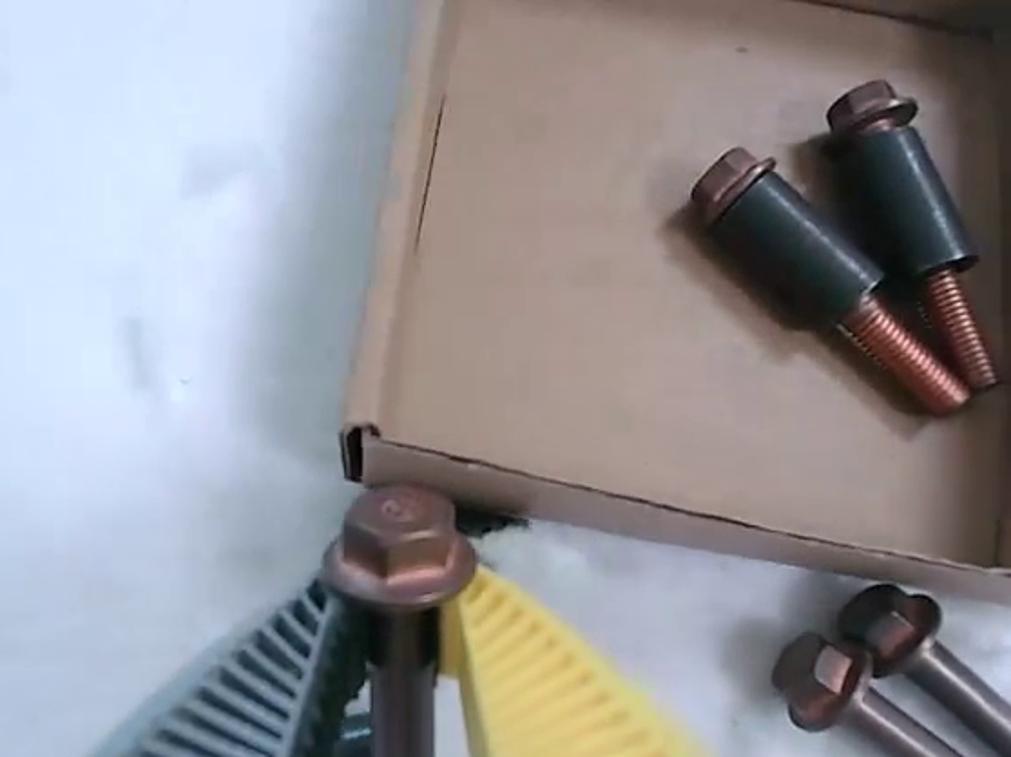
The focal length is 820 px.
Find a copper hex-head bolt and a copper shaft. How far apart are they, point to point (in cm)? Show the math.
Copper hex-head bolt: pixel (908, 214), depth ≈ 18.9 cm
Copper shaft: pixel (876, 332), depth ≈ 18.4 cm
Difference across the image ≈ 2.9 cm
Depth difference = 18.9 - 18.4 = 0.5 cm
Straight-line distance = √(difference across the image² + depth difference²) = √(2.9² + 0.5²) = 2.9 cm
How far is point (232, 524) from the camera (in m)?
0.177
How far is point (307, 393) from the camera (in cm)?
18.7
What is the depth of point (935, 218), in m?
0.186
